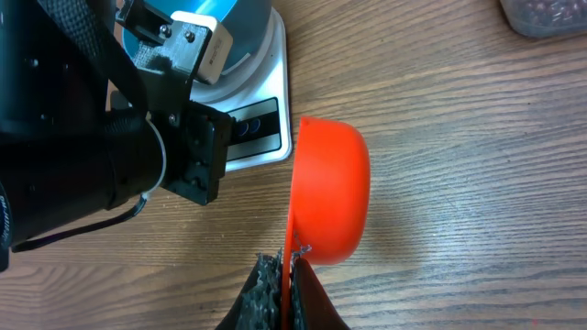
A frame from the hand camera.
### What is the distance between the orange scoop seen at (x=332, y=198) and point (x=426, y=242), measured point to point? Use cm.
16.1 centimeters

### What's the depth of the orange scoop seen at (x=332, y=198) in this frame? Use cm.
9.5 centimeters

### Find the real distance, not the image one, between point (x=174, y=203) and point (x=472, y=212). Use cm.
29.9 centimeters

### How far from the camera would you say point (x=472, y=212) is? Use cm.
21.4 centimeters

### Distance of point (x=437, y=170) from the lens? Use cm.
23.3 centimeters

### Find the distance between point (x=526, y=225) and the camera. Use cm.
19.8 centimeters

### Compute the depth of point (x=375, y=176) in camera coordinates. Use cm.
25.3 centimeters

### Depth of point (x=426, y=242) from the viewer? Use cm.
22.1 centimeters

